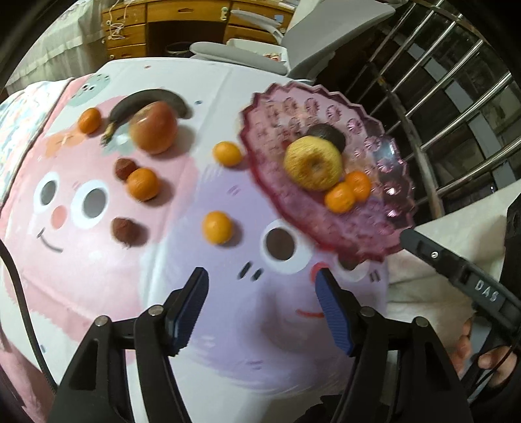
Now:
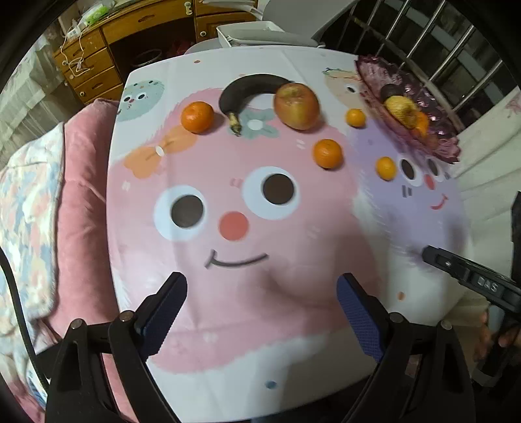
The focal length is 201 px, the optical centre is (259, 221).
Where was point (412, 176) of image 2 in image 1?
[284, 256]
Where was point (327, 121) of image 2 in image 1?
[192, 151]
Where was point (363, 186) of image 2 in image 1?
[172, 237]
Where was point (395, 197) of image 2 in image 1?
[218, 271]
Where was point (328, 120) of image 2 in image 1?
[194, 150]
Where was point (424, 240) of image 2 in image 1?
[247, 346]
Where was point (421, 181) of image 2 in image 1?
[301, 268]
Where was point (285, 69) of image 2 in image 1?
[207, 89]
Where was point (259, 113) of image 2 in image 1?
hidden
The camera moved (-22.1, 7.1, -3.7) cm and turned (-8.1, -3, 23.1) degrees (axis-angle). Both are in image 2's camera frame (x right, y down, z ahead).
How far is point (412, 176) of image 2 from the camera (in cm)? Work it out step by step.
Match in image 1: (284, 256)
Lens distortion: too large to triangulate
Estimated depth ≈ 27.0 cm
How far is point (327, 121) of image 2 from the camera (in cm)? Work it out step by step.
Match in image 1: (192, 151)
Lens distortion: too large to triangulate
Estimated depth ≈ 27.6 cm
